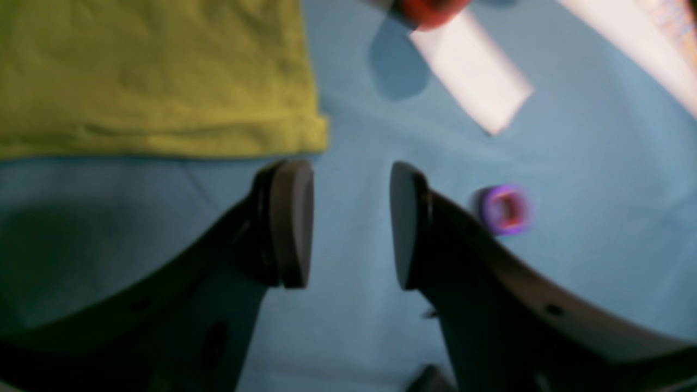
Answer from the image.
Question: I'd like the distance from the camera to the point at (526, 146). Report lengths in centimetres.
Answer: 32.9cm

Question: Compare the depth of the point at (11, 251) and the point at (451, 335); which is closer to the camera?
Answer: the point at (451, 335)

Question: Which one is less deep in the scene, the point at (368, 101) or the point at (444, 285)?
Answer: the point at (444, 285)

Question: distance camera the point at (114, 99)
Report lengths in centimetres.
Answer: 19.2cm

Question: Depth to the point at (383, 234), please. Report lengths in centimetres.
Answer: 25.3cm

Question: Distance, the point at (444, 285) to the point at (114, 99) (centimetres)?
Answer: 22.7cm

